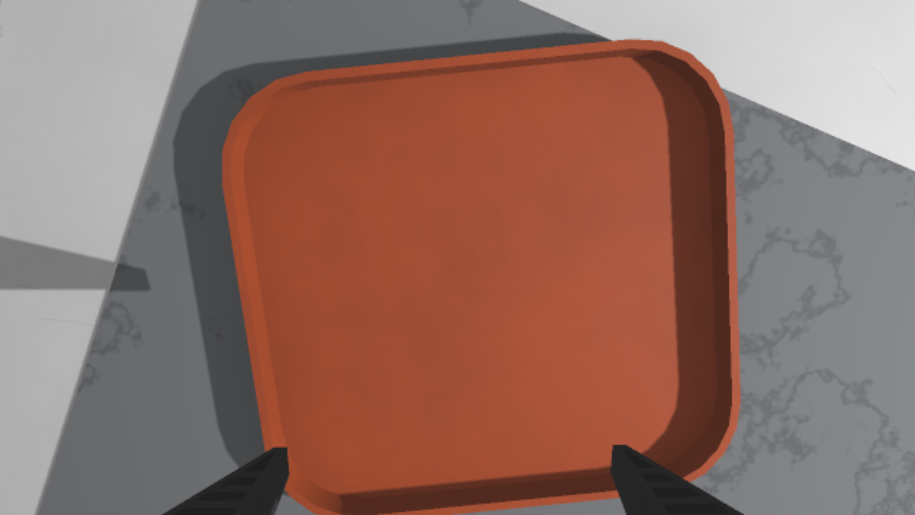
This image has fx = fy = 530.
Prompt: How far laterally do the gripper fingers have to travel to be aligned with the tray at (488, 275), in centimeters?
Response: right: 1.6 cm

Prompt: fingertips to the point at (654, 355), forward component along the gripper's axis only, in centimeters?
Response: 9.7 cm

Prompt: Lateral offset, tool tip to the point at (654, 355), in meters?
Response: right: 0.088 m

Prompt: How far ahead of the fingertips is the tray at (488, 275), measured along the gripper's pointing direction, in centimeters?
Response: 10.1 cm

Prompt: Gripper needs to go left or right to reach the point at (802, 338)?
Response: right

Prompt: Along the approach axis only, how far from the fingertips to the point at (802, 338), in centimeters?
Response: 10.1 cm

